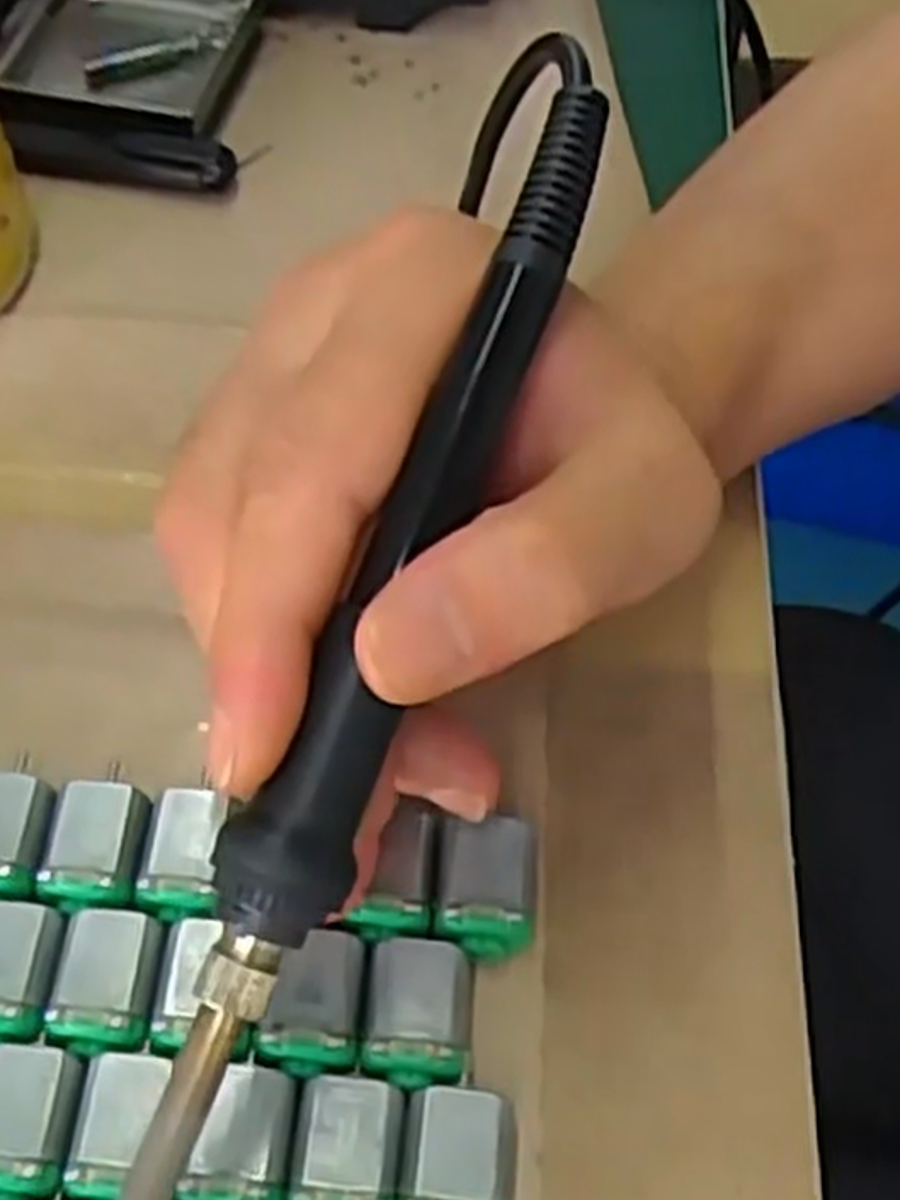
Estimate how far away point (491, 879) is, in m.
0.249
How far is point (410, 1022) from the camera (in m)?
0.237
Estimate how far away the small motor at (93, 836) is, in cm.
26.0
